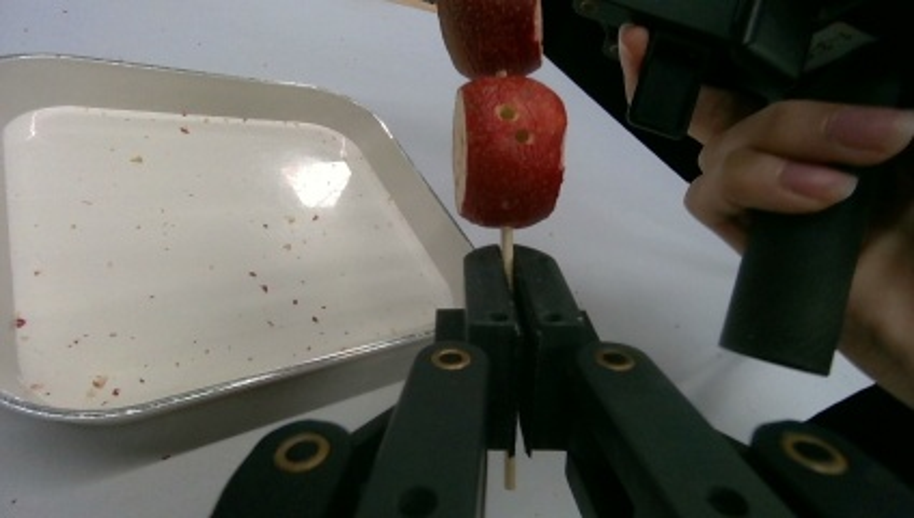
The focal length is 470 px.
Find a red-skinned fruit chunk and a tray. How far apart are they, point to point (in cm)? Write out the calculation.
Red-skinned fruit chunk: at (509, 111), depth ≈ 8.4 cm
Tray: at (236, 244), depth ≈ 16.4 cm
Difference across the image ≈ 9.0 cm
Depth difference = 16.4 - 8.4 = 8.0 cm
Straight-line distance = √(difference across the image² + depth difference²) = √(9.0² + 8.0²) = 12.0 cm
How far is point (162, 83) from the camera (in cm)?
19.2
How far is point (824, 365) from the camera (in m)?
0.108
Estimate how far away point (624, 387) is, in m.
0.063
